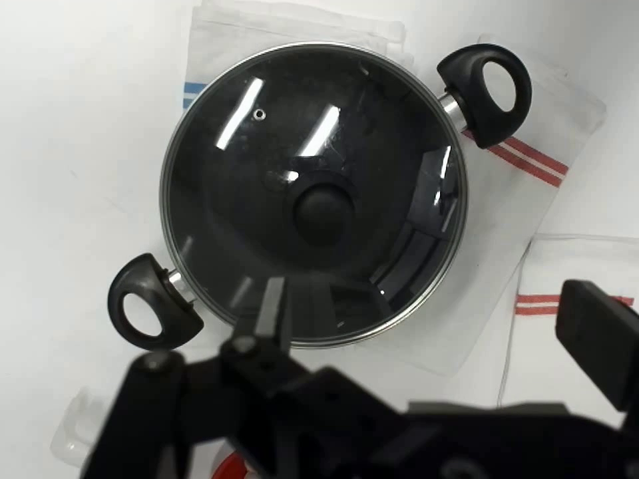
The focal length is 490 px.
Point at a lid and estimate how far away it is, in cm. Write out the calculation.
Position in the image: (313, 177)
Endpoints: (171, 142), (456, 242)
Size in pixels = sqrt((456 - 171)^2 + (242 - 142)^2) = 302 px
Real size ≈ 24.5 cm
Distance from the camera = focal length * real size / size in pixels = 490 * 24.5 / 302 = 39.8 cm
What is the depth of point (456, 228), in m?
0.397
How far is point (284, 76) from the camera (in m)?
0.384
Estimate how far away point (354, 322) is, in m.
0.409
